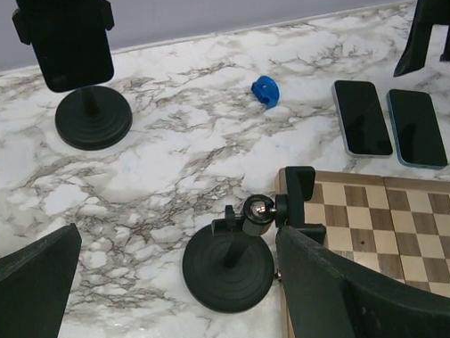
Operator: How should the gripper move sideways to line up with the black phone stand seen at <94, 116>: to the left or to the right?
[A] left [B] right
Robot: A
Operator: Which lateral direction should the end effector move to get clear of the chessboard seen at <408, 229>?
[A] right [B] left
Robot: B
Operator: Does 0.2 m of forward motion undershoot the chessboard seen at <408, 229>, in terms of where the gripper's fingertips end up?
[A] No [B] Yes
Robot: A
